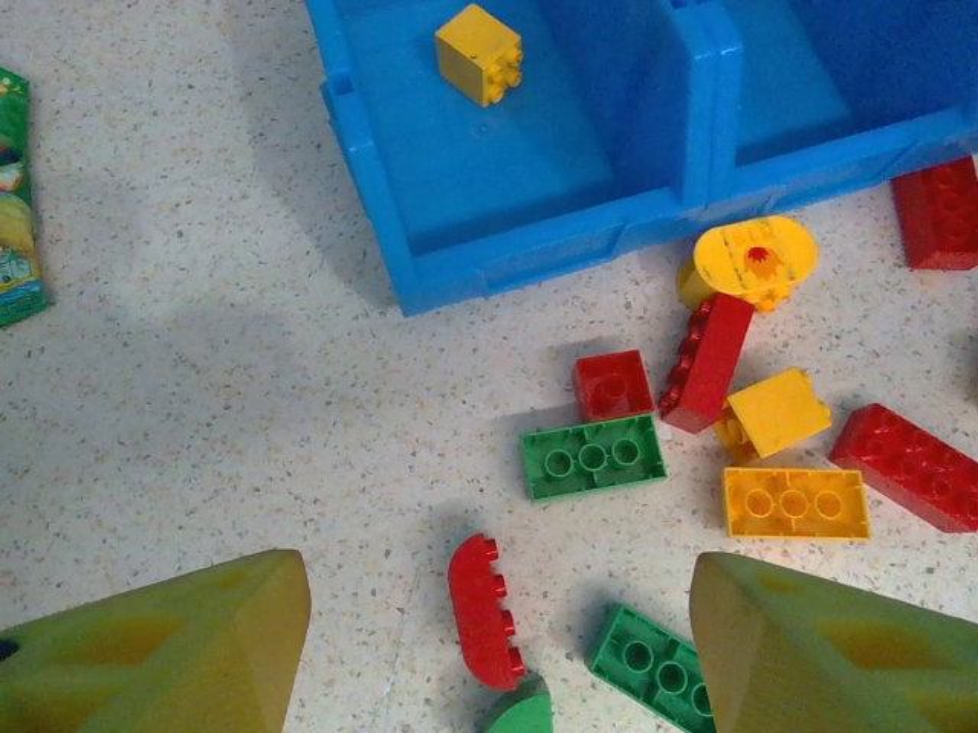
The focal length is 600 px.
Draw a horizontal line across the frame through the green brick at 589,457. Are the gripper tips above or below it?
below
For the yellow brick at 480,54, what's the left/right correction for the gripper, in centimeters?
1.2 centimeters to the left
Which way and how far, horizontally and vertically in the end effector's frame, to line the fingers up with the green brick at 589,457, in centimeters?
4.4 centimeters to the right, 9.8 centimeters down
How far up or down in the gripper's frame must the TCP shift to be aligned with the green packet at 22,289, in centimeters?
3.4 centimeters down
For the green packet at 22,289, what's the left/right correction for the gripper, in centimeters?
25.5 centimeters to the left
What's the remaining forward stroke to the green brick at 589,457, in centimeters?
roughly 17.1 centimeters
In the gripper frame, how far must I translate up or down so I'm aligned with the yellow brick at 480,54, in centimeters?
7.8 centimeters up
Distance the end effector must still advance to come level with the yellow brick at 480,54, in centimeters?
roughly 31.0 centimeters
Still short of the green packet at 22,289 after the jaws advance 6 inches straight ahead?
yes
